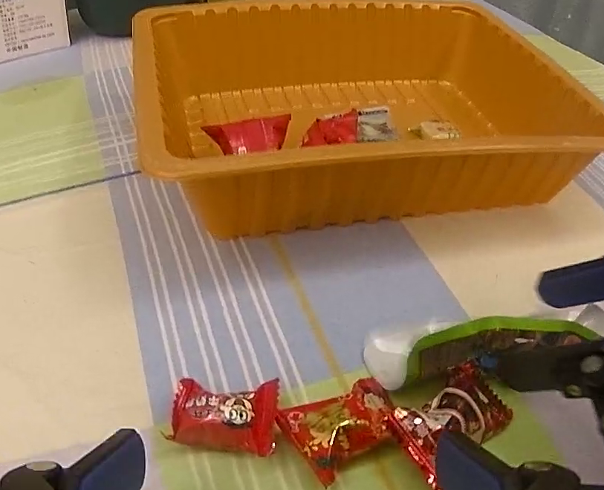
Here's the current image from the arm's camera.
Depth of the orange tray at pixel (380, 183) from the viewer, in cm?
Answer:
Approximately 26.9 centimeters.
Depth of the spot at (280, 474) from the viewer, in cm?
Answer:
Approximately 18.7 centimeters.
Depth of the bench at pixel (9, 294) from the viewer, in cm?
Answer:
Approximately 24.6 centimeters.
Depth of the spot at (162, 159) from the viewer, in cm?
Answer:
Approximately 22.3 centimeters.
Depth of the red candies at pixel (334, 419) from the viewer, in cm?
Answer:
Approximately 18.4 centimeters.
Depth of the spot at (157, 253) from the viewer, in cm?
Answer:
Approximately 27.3 centimeters.
